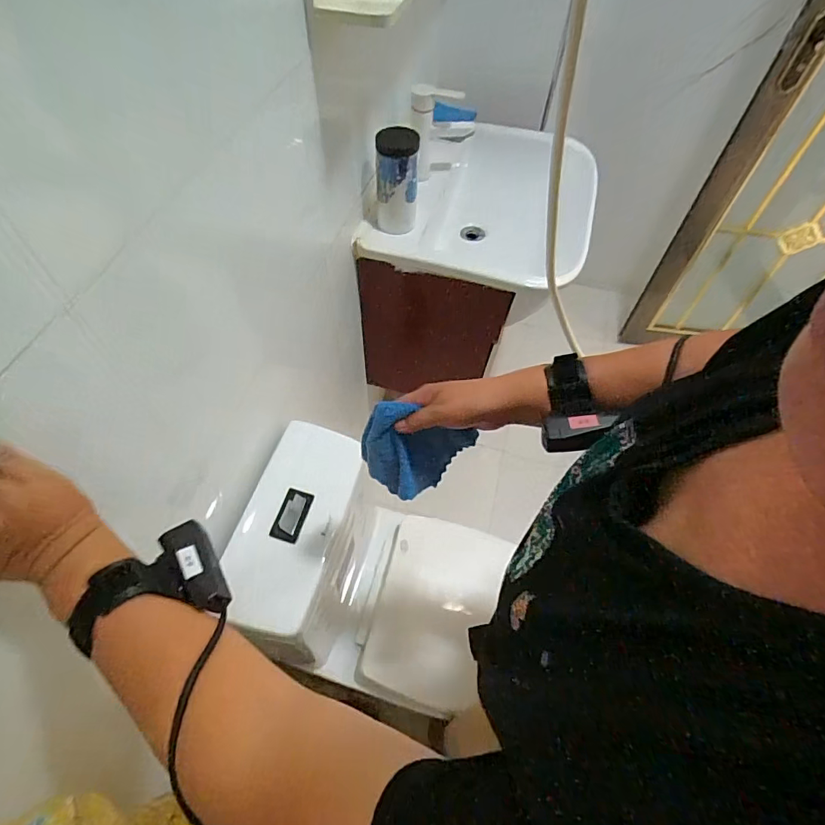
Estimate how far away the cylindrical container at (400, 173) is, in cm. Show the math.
Edge pixels: (397, 125), (397, 235)
Real size ≈ 22.3 cm
Size in the image = 235 - 125 = 110 px
Focal length ≈ 470 px
Distance = focal length × real size / size in the image = 470 × 22.3 / 110 = 95.3 cm
